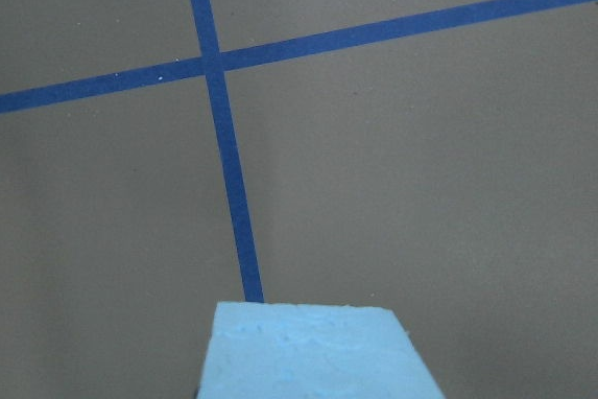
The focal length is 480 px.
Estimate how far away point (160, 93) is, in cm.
25.5
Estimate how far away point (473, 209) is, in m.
0.252
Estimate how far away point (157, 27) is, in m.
0.253
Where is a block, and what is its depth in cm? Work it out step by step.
Pixel: (271, 351)
Edge pixels: (208, 350), (414, 350)
Size in pixels = 414 − 208 = 206 px
True size ≈ 4.8 cm
Distance from the camera = focal length × true size ÷ size in pixels = 480 × 4.8 ÷ 206 = 11.2 cm
